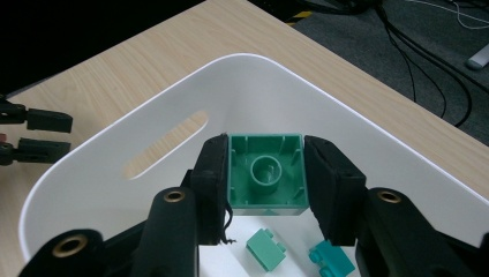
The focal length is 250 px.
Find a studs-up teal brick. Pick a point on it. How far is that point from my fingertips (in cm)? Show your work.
Where the fingertips would meet: pixel (263, 157), depth ≈ 11.2 cm
Studs-up teal brick: pixel (266, 251), depth ≈ 21.8 cm
Forward = object depth − fingertip depth = 21.8 − 11.2 = 10.6 cm
Right of the fingertips ≈ 1.2 cm
Down from the fingertips ≈ 9.0 cm
Straight-line distance = √(forward² + right² + down²) = √(10.6² + 1.2² + 9.0²) = 14.0 cm
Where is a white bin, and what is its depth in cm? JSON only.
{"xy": [254, 98], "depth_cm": 21.7}
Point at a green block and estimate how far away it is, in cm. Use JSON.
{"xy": [266, 187], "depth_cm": 9.5}
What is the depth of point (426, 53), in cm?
129.9
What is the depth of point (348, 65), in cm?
38.8
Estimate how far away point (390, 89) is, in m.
0.363
